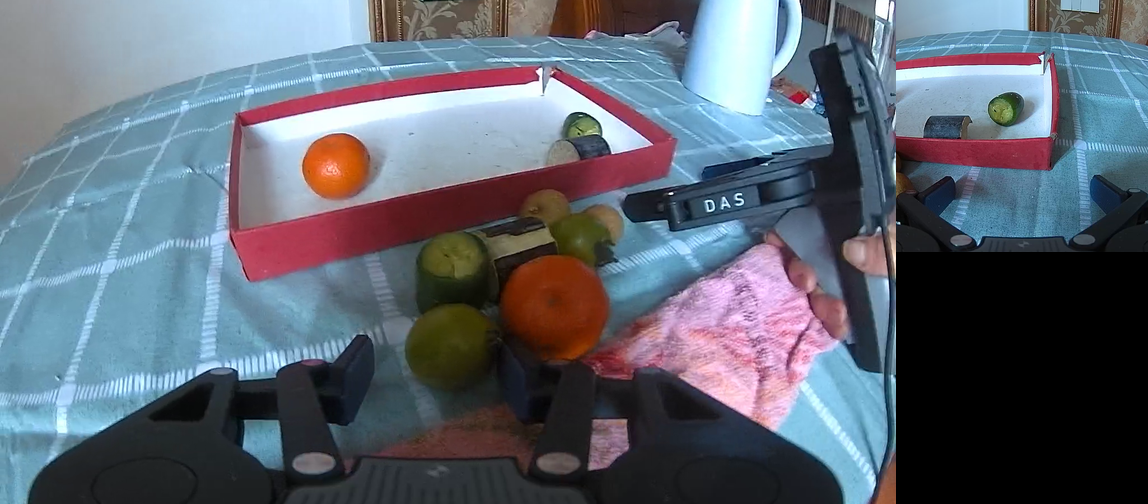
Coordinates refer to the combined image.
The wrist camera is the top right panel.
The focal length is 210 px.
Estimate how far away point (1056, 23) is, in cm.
76.4
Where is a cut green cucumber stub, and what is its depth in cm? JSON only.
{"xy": [1006, 109], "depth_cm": 20.0}
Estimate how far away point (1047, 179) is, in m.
0.160
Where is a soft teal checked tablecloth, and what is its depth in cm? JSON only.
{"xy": [1123, 115], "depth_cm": 23.0}
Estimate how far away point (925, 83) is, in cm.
29.2
